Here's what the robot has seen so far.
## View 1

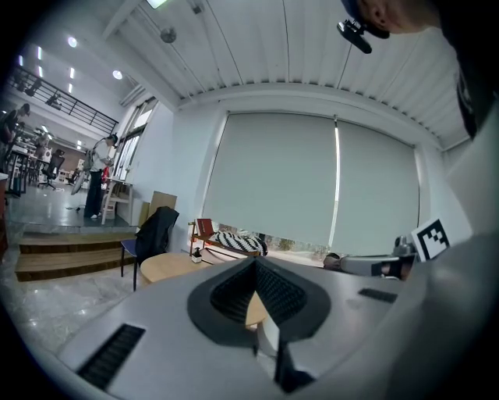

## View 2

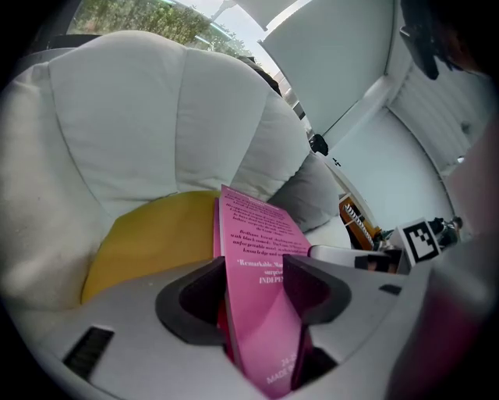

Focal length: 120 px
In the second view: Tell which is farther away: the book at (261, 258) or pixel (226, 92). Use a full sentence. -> Measured from the camera, the farther of the book at (261, 258) and pixel (226, 92) is pixel (226, 92).
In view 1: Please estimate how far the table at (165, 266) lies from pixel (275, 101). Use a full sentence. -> The distance from the table at (165, 266) to pixel (275, 101) is 2.34 meters.
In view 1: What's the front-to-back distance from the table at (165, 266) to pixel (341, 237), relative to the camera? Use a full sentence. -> The extra depth of pixel (341, 237) over the table at (165, 266) is 0.46 meters.
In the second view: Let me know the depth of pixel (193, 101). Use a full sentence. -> The range from the camera to pixel (193, 101) is 0.17 meters.
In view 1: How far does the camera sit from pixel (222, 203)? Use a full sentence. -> Along the camera's viewing axis, pixel (222, 203) is 1.59 meters out.
